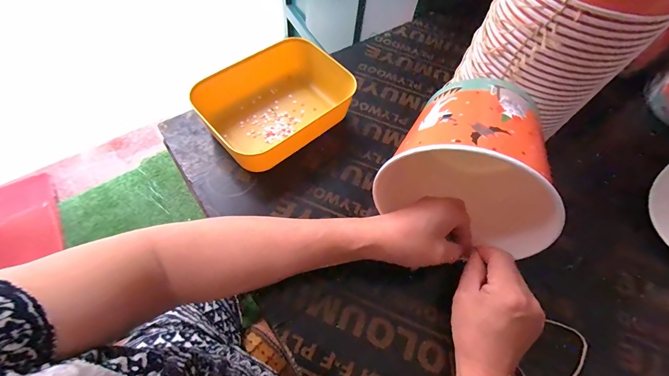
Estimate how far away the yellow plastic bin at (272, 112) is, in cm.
41.2
